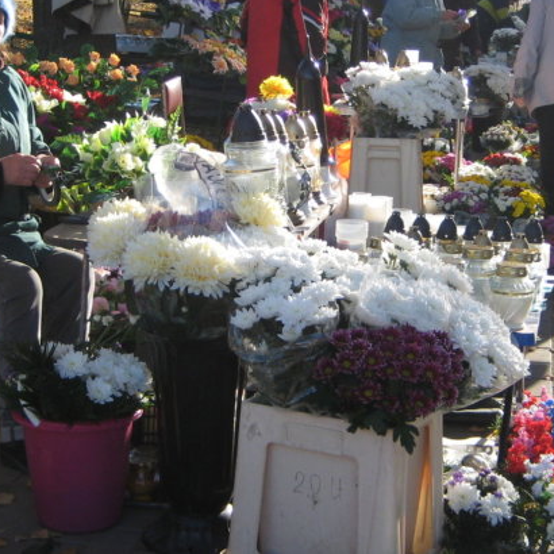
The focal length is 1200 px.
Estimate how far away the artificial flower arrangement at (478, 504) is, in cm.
332.6
